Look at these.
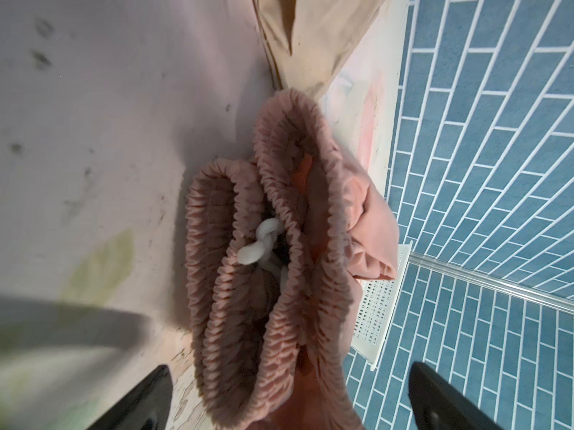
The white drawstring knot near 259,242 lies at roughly 9.0 cm from the camera.
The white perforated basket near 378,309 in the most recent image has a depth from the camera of 61.6 cm.
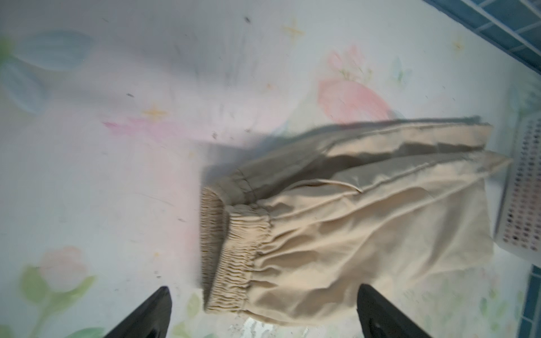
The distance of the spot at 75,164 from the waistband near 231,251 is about 17.7 cm.
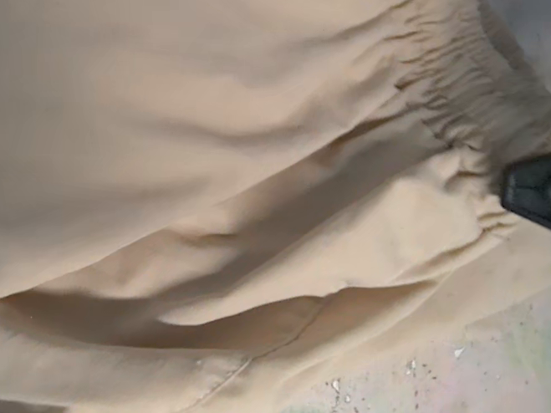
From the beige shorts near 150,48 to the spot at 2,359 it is 11.1 cm.
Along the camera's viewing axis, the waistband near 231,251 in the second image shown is 19.1 cm out.
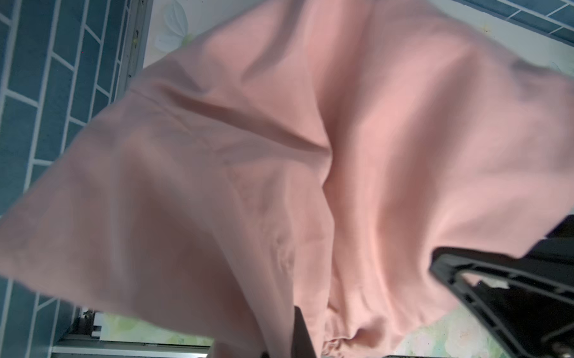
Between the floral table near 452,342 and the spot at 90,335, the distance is 71.3 cm.
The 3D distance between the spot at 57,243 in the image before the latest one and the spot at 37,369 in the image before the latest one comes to 4.3 cm.
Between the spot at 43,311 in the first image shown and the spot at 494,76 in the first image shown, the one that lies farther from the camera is the spot at 494,76 in the first image shown.
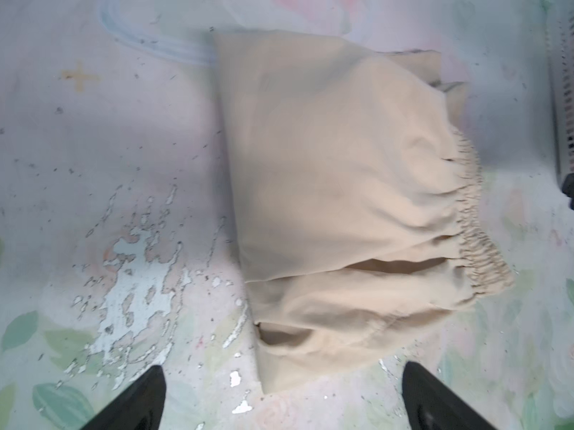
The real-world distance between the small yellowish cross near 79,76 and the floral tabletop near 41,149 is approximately 5.9 cm.
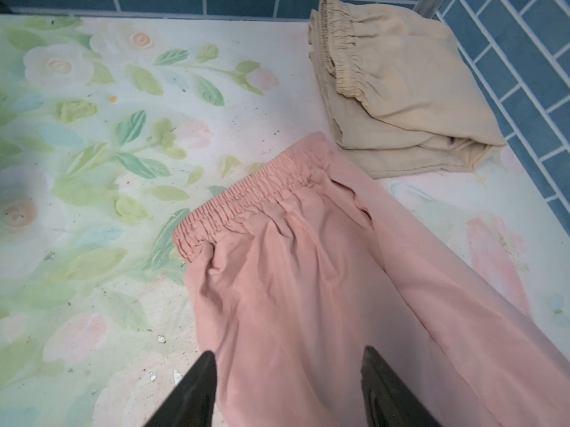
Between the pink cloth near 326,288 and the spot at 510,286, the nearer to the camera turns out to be the pink cloth near 326,288.
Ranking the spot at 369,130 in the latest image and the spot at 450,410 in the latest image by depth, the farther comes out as the spot at 369,130 in the latest image.
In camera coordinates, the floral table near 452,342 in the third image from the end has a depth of 46.2 cm.
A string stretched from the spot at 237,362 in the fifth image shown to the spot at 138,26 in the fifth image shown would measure 27.5 cm.
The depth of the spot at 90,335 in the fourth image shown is 33.7 cm.
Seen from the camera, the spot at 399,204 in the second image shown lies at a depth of 27.9 cm.
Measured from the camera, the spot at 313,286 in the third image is 21.1 cm away.
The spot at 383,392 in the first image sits 76.2 cm from the camera.
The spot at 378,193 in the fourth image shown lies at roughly 12.8 cm from the camera.
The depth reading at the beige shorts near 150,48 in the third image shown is 18.3 cm.
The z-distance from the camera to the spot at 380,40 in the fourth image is 11.4 cm.
